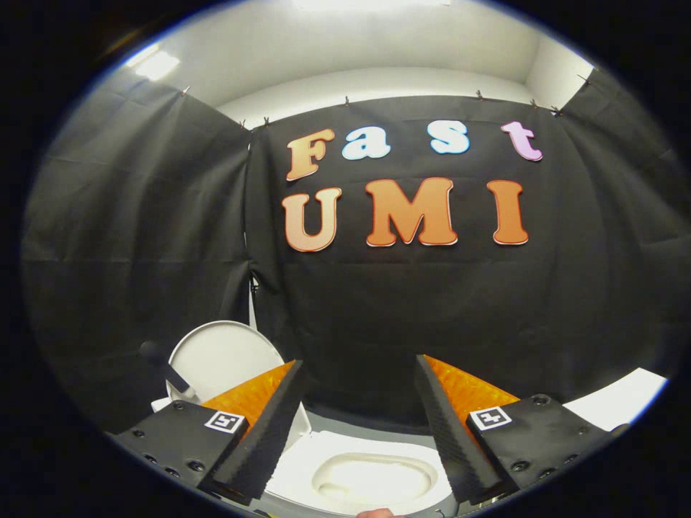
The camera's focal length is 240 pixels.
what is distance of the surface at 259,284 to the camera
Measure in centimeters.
131.3 cm
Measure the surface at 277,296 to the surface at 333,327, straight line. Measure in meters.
0.403 m
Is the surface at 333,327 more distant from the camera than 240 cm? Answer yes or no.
no
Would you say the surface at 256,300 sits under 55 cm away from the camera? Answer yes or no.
no
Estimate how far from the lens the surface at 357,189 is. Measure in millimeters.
1084 mm
